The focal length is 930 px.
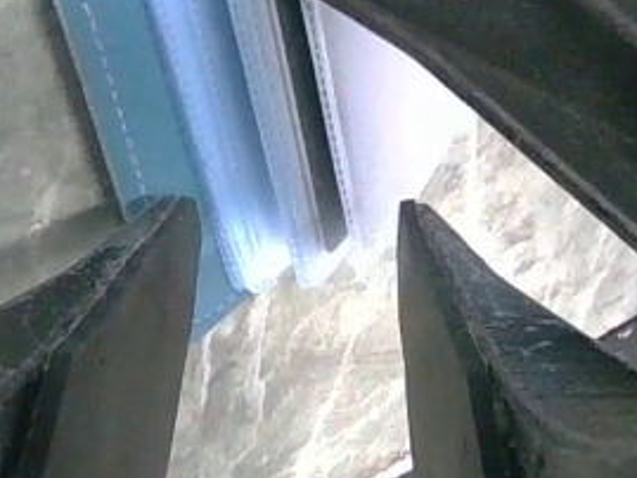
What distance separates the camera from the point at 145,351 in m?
0.12

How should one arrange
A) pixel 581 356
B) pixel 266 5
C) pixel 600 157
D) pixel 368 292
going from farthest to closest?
pixel 368 292
pixel 266 5
pixel 600 157
pixel 581 356

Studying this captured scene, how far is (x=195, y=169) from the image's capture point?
162 mm

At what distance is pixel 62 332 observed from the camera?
9.4cm

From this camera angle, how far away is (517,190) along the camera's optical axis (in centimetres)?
25.2

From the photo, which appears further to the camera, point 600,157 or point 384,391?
point 384,391

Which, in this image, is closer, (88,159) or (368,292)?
(88,159)

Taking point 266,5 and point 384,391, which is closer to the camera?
point 266,5

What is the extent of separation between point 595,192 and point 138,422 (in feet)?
0.21

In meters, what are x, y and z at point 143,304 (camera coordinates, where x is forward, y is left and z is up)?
(0.119, 0.022, -0.008)

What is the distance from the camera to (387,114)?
0.17 m

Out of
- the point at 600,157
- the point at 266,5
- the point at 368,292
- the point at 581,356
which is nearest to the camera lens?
the point at 581,356

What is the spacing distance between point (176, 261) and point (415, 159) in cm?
5.9

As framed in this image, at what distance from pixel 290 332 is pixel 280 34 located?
0.279 feet

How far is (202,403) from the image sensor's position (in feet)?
0.66

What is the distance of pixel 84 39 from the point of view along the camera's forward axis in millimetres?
141

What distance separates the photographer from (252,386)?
0.21m

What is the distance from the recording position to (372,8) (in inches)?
4.91

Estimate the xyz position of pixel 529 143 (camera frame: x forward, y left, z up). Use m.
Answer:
(0.121, -0.028, 0.013)

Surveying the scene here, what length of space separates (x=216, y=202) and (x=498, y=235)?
11.1 centimetres

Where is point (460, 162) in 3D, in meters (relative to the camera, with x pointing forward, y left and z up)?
(0.229, -0.035, 0.019)

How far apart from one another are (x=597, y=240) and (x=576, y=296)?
0.76 inches

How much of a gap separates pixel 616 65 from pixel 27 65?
0.09 meters
